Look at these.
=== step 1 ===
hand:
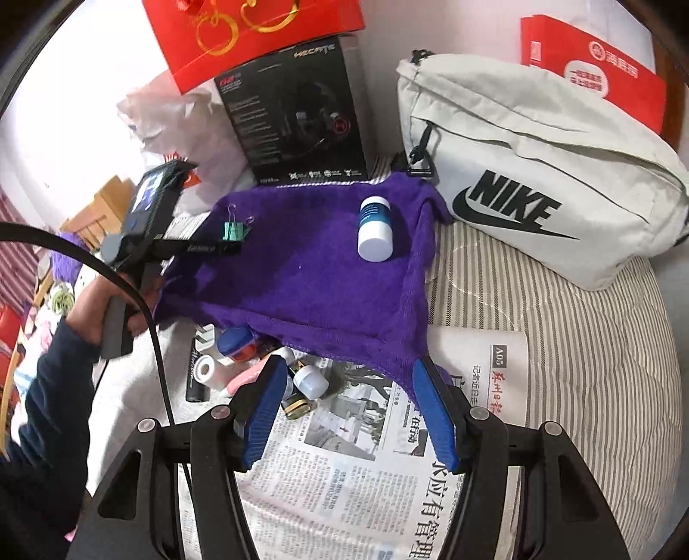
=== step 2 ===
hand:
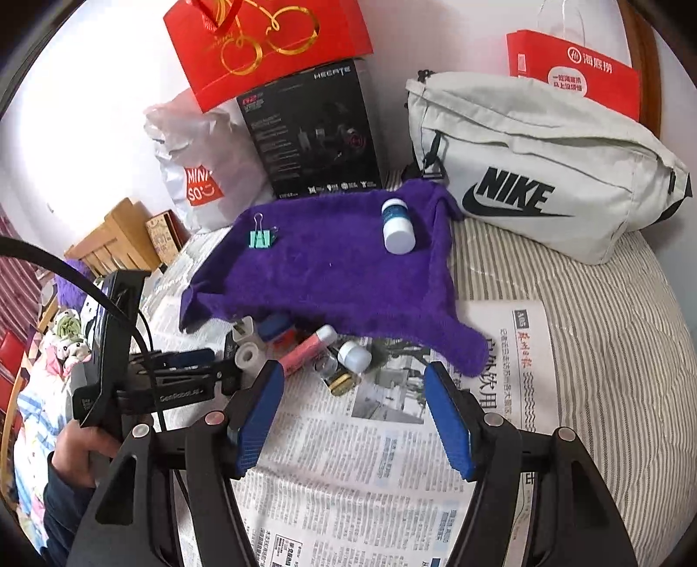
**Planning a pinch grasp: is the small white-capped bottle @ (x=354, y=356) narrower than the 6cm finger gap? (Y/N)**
Y

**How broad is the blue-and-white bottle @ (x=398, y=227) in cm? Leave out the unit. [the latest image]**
3.4

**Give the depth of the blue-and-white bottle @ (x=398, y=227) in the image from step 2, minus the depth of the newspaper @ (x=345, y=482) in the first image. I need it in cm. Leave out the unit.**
12.8

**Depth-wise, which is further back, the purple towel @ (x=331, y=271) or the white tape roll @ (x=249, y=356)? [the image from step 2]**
purple towel

